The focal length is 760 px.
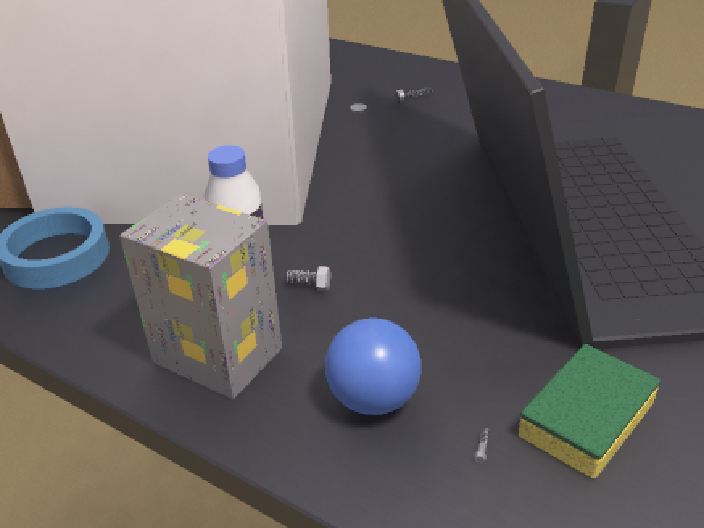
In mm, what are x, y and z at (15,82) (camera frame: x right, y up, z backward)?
(-296, 159, -658)

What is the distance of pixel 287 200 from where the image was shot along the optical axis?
71.4cm

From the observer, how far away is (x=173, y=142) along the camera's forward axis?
684mm

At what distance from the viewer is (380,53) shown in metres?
1.074

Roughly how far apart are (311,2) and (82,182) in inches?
11.77

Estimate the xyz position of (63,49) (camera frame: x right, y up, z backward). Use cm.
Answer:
(-24.5, 18.3, -63.6)

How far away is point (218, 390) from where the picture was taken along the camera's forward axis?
1.811ft

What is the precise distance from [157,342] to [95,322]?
0.301 feet

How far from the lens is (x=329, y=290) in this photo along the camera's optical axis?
2.125ft

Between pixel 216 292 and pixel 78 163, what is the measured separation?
0.295 metres

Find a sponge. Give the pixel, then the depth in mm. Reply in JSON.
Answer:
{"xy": [588, 409], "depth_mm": 499}

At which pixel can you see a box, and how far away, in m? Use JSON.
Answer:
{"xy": [205, 292], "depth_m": 0.493}

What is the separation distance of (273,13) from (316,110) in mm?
239

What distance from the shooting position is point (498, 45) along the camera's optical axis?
19.99 inches

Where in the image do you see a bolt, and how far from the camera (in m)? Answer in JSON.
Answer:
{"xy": [311, 279], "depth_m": 0.641}

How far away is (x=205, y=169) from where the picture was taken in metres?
0.699

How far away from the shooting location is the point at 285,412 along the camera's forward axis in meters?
0.537
